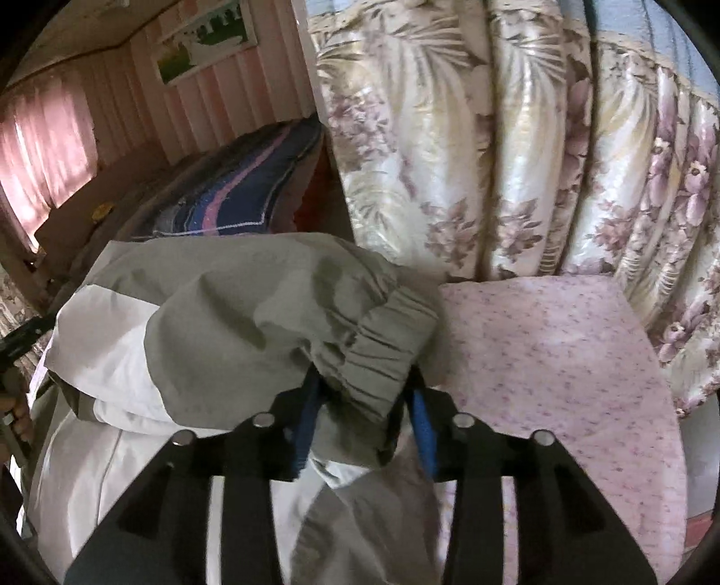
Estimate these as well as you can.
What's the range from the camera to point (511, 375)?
16.8 centimetres
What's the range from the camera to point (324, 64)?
17.9 centimetres
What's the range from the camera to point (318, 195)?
168.7 centimetres
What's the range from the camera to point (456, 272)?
23.4 centimetres
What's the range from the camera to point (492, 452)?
6.1 centimetres
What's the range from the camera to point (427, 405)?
8.7 centimetres
